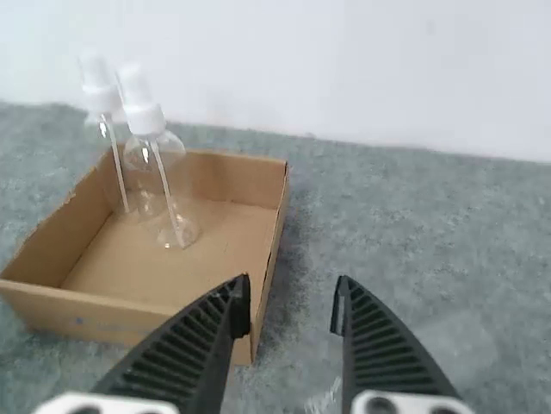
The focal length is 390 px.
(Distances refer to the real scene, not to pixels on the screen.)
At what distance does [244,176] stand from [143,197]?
4.21 inches

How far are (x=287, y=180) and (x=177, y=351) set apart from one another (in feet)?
1.09

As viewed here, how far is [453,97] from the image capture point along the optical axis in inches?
20.30

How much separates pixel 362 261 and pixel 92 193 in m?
0.29

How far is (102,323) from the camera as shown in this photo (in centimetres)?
29.8

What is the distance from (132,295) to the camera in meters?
0.38

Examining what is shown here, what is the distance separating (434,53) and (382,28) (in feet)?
0.24

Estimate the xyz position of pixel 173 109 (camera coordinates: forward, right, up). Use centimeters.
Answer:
(58.4, -16.5, 14.8)

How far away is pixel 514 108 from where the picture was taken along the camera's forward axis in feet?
1.69

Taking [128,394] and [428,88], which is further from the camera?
[428,88]

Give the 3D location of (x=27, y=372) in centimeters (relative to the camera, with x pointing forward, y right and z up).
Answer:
(30.6, -20.2, -13.0)

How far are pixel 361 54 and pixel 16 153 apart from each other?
49.5 cm

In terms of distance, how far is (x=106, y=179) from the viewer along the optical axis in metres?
0.37

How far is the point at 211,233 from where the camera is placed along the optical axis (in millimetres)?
437

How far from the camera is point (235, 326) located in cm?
11.7

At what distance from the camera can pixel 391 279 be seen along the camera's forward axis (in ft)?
1.25

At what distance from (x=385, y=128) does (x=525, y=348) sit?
333 millimetres

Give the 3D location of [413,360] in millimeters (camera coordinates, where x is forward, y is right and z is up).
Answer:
(89, 30, -35)

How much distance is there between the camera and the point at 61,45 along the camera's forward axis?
1.765ft

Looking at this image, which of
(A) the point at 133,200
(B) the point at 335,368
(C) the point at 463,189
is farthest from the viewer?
(C) the point at 463,189

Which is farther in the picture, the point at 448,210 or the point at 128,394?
the point at 448,210

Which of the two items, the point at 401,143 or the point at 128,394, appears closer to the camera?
the point at 128,394

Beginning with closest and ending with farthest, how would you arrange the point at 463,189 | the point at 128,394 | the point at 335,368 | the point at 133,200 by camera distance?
the point at 128,394
the point at 335,368
the point at 133,200
the point at 463,189
